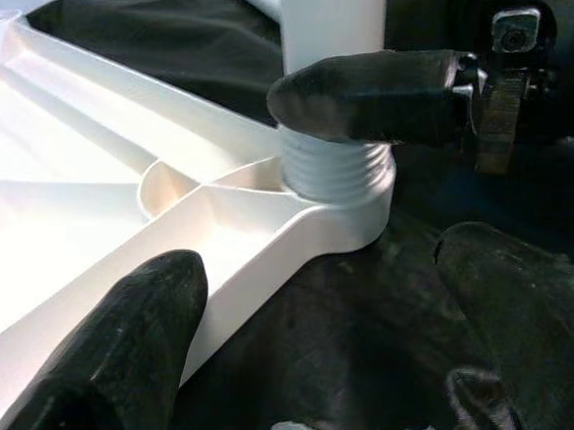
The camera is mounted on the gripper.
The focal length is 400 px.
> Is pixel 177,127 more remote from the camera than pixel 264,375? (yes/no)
Yes
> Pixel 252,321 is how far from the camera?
About 156 mm
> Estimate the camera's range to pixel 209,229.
About 169 mm
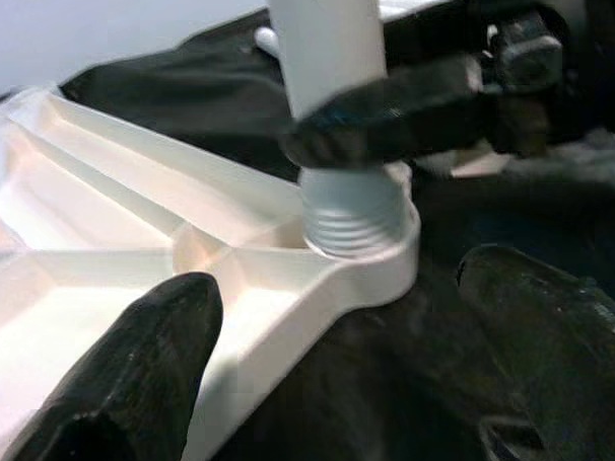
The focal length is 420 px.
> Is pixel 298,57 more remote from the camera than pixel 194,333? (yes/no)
Yes
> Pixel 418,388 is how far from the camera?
About 156 mm
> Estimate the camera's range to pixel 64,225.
About 257 mm
